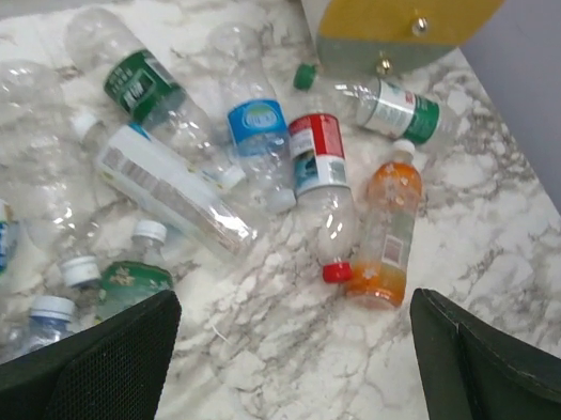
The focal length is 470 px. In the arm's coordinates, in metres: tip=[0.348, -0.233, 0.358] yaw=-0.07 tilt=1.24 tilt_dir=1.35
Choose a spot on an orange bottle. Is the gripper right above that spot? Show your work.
Orange bottle: at (376, 288)
Where the gripper would land: (167, 368)
Offset right in the picture ≈ 0.202 m
Offset up in the picture ≈ 0.084 m
Picture right, in the arm's axes = (cos(yaw), sin(yaw)) = (cos(-0.07), sin(-0.07)) = (0.998, -0.070)
Picture up, in the arm's axes = (-sin(yaw), cos(yaw)) = (0.070, 0.998)
Move = offset right × picture right + offset up × picture up = 0.202 × (0.998, -0.070) + 0.084 × (0.070, 0.998) = (0.207, 0.070) m
Target = tip + move = (0.348, -0.233) + (0.207, 0.070) = (0.555, -0.163) m
Length of the move = √(0.207² + 0.070²) = 0.219 m
Lined up (within 0.02 m)? 0.219 ≥ 0.02, so no
